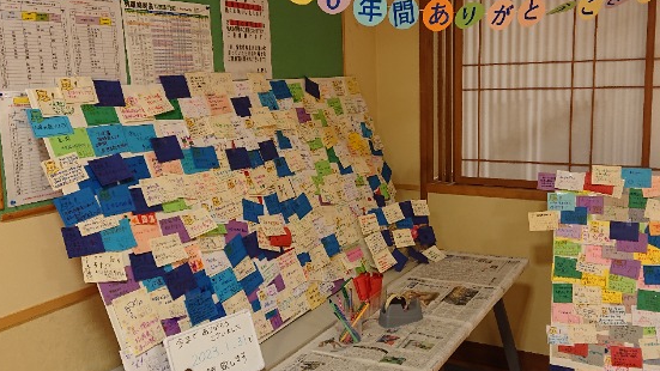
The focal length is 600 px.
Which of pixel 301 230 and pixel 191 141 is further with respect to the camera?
pixel 301 230

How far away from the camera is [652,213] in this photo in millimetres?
2546

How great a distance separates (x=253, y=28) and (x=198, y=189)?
83 centimetres

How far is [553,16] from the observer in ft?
10.0

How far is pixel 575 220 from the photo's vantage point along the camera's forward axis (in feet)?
8.81

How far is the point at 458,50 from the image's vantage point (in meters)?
3.31

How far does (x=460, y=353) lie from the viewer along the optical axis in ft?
11.4

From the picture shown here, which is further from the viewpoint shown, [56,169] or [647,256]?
[647,256]

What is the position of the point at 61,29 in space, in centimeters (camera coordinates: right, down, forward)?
(-79, -46, 183)

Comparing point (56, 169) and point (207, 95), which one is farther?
point (207, 95)

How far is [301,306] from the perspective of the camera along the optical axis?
2363mm

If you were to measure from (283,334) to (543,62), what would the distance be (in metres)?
1.97

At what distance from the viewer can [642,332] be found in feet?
8.46

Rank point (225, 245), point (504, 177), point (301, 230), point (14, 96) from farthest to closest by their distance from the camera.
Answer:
point (504, 177) > point (301, 230) > point (225, 245) > point (14, 96)

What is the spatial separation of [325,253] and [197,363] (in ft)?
3.02

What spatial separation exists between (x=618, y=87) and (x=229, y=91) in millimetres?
1922

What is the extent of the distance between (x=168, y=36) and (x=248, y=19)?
46 centimetres

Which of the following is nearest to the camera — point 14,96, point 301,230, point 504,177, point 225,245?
point 14,96

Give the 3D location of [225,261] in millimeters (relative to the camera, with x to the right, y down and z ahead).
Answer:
(-353, 259, 2102)

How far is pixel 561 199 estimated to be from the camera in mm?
2704

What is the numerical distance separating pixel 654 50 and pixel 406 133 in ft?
4.42

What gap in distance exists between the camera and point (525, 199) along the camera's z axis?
3.11m

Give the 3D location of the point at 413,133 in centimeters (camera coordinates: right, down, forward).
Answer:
(48, -30, 344)
